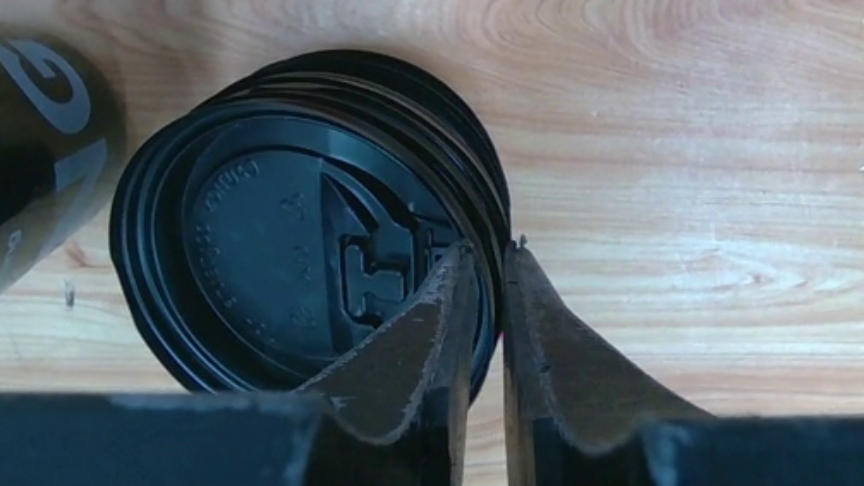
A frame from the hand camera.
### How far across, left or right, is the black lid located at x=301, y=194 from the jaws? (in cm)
I'd say 4.0 cm to the left.

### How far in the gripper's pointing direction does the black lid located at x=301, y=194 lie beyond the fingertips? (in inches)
0.6 in along the approach axis.

